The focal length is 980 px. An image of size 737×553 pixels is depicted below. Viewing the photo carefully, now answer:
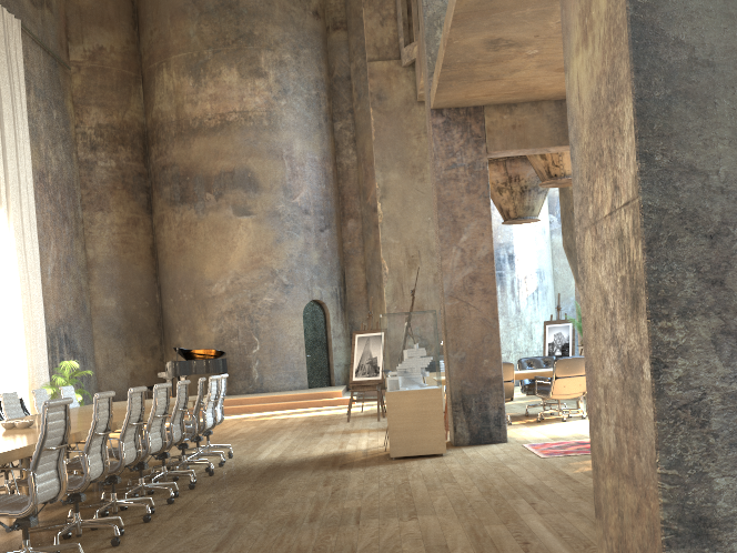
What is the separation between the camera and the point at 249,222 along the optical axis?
2482 cm

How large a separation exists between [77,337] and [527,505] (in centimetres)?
1870

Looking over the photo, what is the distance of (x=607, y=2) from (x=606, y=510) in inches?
83.6

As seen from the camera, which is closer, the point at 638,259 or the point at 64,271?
the point at 638,259

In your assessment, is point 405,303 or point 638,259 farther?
point 405,303

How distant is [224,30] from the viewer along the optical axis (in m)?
25.2

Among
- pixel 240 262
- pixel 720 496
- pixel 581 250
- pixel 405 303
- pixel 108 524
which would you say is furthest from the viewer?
pixel 240 262

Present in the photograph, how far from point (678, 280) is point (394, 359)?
4883 cm

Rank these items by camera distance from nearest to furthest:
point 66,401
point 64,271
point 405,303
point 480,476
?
point 66,401 → point 480,476 → point 405,303 → point 64,271

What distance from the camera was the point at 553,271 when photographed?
26.6 metres

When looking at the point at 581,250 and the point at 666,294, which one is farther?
the point at 581,250

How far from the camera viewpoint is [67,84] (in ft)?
81.8

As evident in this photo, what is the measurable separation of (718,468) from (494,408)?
25.3ft

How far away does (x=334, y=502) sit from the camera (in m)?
7.51

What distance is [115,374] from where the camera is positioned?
25.0 meters

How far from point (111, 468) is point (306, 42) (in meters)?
20.2

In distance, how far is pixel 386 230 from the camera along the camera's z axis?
18.2 metres

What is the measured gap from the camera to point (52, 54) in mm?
24024

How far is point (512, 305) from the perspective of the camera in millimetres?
24830

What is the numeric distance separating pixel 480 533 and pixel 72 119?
21.6m

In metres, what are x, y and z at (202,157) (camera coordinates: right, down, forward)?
(-4.17, -2.96, 25.05)

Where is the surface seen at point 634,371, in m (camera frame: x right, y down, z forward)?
(1.01, 0.36, 3.68)

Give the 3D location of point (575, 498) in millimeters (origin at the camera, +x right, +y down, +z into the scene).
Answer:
(1484, 1582, 6844)
